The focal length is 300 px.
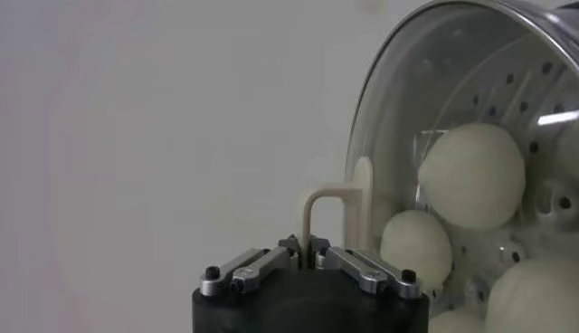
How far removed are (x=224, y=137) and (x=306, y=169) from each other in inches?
5.94

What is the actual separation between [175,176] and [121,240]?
0.143 metres

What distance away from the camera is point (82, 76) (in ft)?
1.560

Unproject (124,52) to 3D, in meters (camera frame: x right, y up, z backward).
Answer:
(-0.269, 0.185, -0.477)

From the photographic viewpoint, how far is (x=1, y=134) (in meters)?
0.470

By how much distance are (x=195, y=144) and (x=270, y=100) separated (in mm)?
144

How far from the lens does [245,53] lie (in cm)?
48.5

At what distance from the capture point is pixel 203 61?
0.483m

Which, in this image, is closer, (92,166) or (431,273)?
(431,273)

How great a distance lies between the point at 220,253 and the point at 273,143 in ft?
0.702

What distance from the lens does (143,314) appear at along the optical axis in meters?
0.518

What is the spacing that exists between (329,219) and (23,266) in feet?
1.715

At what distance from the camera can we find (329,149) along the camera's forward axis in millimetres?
519

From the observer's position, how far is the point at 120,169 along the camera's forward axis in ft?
1.611

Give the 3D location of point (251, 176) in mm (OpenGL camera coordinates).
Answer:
(-69, -14, -519)

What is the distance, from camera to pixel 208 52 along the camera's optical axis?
0.482 m

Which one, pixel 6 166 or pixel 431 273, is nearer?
pixel 431 273

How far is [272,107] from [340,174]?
16.4 cm

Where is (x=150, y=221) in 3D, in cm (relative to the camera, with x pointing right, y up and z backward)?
(-23.9, -9.1, -50.6)

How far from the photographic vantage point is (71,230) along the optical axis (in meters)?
0.493
